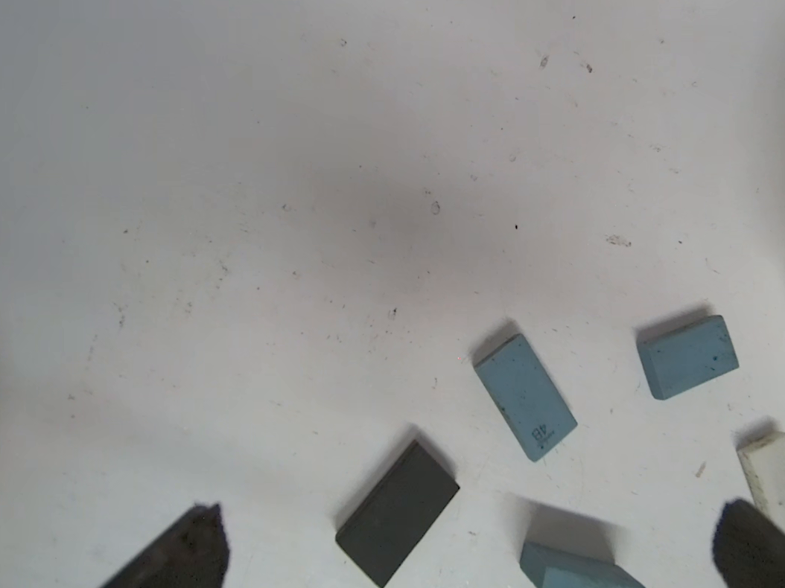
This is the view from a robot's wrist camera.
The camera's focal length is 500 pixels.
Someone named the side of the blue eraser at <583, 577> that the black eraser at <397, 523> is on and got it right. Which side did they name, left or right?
left
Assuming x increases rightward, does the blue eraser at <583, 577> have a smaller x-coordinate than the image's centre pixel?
no
